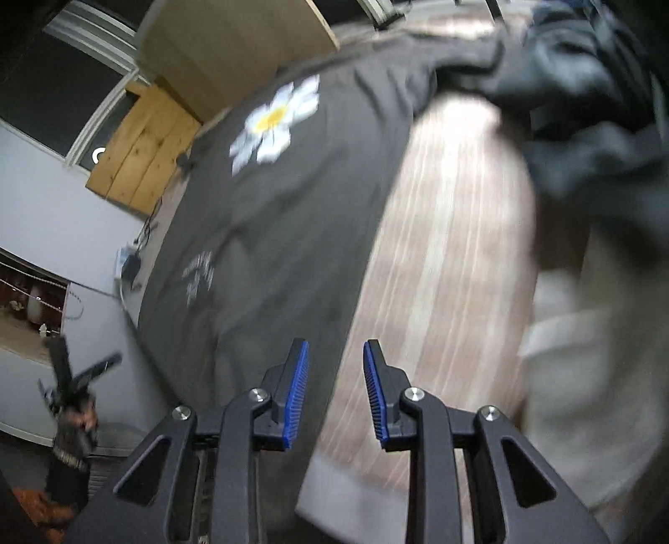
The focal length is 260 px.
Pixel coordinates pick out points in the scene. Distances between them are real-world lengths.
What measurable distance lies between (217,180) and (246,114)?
0.598 feet

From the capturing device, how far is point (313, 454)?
156mm

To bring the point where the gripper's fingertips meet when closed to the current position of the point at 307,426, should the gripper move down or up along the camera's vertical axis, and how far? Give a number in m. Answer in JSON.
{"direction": "down", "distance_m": 0.070}

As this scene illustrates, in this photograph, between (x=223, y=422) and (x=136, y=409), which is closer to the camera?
(x=223, y=422)

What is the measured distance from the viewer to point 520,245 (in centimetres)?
12.6

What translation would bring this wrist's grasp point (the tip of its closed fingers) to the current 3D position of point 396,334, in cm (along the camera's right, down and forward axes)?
(3.8, -0.1, 2.9)

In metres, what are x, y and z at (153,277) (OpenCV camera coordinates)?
(-0.357, 0.000, 0.419)

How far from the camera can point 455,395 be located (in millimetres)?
124

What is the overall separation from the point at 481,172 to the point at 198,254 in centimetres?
34.7

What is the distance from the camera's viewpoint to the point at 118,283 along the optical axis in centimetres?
56.0

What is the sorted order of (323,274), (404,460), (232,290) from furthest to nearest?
(232,290) > (323,274) > (404,460)

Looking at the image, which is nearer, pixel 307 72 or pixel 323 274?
pixel 323 274

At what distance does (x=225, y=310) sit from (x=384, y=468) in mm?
210

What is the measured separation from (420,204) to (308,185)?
11.6cm

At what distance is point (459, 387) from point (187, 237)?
1.369 ft

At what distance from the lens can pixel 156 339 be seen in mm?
335

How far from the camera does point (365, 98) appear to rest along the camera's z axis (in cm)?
24.4

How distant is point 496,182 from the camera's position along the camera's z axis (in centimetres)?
14.6

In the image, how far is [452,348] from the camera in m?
0.14

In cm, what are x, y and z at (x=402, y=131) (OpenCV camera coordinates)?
(6.2, -13.2, 20.1)

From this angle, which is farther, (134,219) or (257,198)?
(134,219)

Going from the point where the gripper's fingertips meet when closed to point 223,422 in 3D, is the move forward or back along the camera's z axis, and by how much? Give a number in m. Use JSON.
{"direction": "back", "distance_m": 0.069}

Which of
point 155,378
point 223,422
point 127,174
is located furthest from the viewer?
point 155,378

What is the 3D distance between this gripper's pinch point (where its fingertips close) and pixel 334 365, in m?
0.05

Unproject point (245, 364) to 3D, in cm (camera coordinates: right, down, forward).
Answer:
(-8.1, 7.9, 21.5)

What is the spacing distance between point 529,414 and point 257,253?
0.853 feet

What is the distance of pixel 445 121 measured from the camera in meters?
0.18
